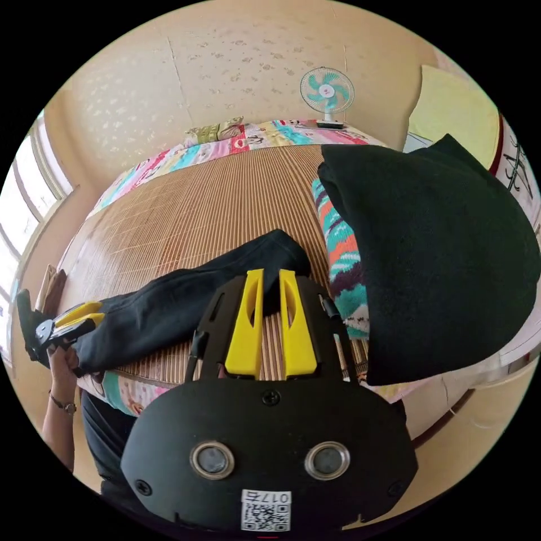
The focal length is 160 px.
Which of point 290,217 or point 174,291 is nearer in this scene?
point 174,291

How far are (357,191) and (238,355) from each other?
0.154 meters

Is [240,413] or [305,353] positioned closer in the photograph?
[240,413]

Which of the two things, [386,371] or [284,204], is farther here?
[284,204]

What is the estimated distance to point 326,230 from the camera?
0.233m

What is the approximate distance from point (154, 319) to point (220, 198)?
331 millimetres

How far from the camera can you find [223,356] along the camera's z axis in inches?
2.46

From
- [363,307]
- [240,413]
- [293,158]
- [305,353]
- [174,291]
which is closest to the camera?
[240,413]

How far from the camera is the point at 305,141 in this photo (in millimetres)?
575

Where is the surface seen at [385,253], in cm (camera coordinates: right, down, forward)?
(7.9, -1.5, 8.9)

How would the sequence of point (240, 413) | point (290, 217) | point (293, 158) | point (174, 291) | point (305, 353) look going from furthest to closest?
point (293, 158) → point (290, 217) → point (174, 291) → point (305, 353) → point (240, 413)

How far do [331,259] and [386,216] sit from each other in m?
0.112

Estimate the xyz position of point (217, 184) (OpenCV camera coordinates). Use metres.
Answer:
(-0.158, -0.280, 0.420)

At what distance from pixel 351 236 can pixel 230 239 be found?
0.706 ft

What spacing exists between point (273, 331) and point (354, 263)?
13.1cm

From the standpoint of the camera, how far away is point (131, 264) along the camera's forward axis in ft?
0.980

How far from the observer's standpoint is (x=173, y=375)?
0.173m

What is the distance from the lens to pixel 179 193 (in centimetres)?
44.2

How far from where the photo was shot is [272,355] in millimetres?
185

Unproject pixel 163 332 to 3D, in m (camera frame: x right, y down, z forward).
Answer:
(-0.150, 0.080, 0.185)

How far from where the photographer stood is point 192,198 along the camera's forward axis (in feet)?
1.320

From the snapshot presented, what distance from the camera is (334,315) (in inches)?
3.14
